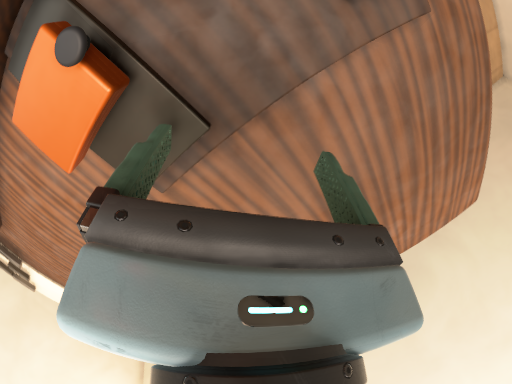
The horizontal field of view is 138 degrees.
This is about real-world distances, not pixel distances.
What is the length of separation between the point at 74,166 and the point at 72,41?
9.8 cm

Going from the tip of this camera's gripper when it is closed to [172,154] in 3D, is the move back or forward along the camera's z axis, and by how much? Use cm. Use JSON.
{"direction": "forward", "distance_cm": 2.3}

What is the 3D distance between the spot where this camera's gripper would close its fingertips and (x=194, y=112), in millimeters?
51

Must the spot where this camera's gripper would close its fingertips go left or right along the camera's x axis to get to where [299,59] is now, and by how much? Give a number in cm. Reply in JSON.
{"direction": "right", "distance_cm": 3.9}

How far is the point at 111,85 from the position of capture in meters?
0.091

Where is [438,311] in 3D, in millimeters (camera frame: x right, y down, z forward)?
(731, 479, 525)

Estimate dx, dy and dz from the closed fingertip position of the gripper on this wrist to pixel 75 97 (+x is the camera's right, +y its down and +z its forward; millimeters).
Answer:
(-104, -26, -62)

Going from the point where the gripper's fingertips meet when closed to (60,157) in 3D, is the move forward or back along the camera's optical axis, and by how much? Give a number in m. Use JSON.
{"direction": "back", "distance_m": 0.038}

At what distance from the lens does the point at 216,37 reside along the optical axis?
4.83 inches

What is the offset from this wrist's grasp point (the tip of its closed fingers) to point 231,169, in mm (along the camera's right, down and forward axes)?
(-19, 8, 68)

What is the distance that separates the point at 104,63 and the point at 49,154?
0.085 m

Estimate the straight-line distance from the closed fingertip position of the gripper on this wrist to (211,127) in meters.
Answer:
0.045

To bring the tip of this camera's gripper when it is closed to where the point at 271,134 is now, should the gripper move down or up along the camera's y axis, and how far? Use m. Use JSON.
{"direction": "up", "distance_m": 0.022}

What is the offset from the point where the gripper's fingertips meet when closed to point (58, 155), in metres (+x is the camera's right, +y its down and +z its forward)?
(-0.144, 0.004, -0.040)

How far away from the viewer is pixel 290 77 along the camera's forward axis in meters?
0.148

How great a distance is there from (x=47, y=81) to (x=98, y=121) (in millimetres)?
50

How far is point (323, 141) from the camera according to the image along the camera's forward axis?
0.663ft

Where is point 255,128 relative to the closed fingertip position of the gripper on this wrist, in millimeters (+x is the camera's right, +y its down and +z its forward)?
(6, -27, 39)

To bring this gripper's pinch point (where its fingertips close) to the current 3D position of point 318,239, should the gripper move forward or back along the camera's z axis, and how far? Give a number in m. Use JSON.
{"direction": "back", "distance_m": 0.083}

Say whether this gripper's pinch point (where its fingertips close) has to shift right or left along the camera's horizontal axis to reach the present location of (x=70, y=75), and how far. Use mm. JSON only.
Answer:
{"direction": "left", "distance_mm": 104}
